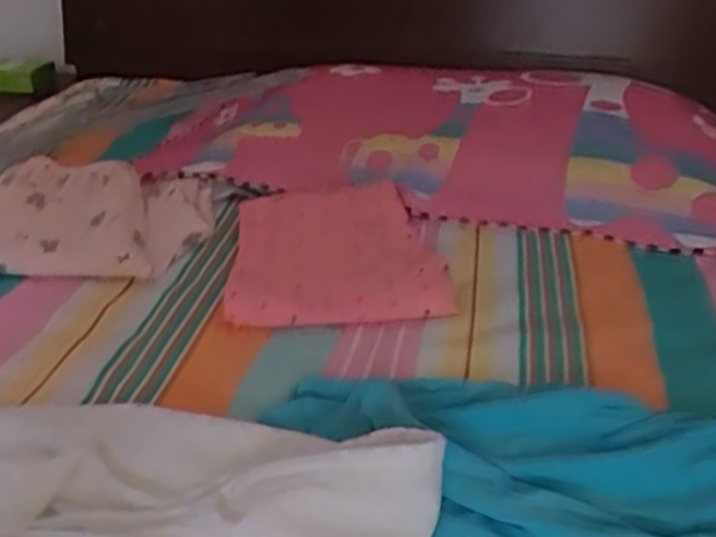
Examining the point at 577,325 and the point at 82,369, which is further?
the point at 577,325

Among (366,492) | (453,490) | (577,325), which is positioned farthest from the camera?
(577,325)

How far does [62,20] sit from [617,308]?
101.3cm

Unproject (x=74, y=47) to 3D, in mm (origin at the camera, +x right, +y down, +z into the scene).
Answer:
(-471, -367, 1318)

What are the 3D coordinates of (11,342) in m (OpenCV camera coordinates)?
(-0.299, 0.064, 0.683)

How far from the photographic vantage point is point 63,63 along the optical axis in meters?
1.335

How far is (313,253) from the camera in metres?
0.806

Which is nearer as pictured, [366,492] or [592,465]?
[366,492]

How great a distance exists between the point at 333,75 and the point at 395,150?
22.6 centimetres

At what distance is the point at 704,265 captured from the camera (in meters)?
0.871

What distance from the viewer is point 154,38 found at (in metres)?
1.300

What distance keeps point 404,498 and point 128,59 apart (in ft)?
3.455

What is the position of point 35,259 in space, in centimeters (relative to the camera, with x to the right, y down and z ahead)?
(-30.9, -0.9, 75.9)

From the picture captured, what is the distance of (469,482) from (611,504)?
9.2 centimetres

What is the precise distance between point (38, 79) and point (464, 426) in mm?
1107

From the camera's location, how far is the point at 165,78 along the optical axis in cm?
129.2

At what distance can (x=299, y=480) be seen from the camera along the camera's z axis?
470 mm

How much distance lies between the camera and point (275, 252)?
81.6cm

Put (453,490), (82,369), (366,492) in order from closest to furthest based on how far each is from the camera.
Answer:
(366,492)
(453,490)
(82,369)

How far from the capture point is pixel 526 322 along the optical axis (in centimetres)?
72.0

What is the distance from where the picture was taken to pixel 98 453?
0.523m

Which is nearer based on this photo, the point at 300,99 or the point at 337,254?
the point at 337,254

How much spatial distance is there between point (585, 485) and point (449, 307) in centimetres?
24.1
